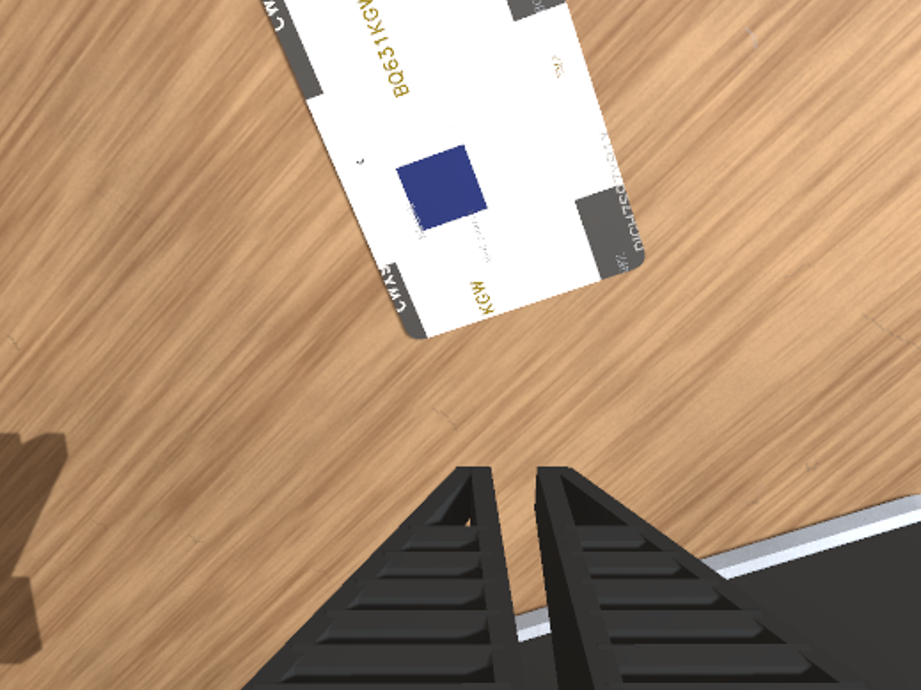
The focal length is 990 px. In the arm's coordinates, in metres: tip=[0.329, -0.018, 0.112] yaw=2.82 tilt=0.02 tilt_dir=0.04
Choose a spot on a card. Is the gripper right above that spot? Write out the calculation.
Card: at (455, 100)
Spot straight below the gripper: (475, 168)
Error right in the image ~ -0.005 m
Error up in the image ~ 0.014 m
Image right, in the arm's axes = (cos(yaw), sin(yaw)) = (cos(2.82), sin(2.82)) = (-0.949, 0.316)
Image up, in the arm's axes = (-sin(yaw), cos(yaw)) = (-0.316, -0.949)
Move = error right * image right + error up * image up = -0.005 * (-0.949, 0.316) + 0.014 * (-0.316, -0.949) = (0.000, -0.015) m
Target = tip + move = (0.329, -0.018) + (0.000, -0.015) = (0.329, -0.033) m
Distance to move = sqrt(0.000**2 + (-0.015)**2) = 0.015 m
Lined up (within 0.02 m)? 0.015 < 0.02, so yes
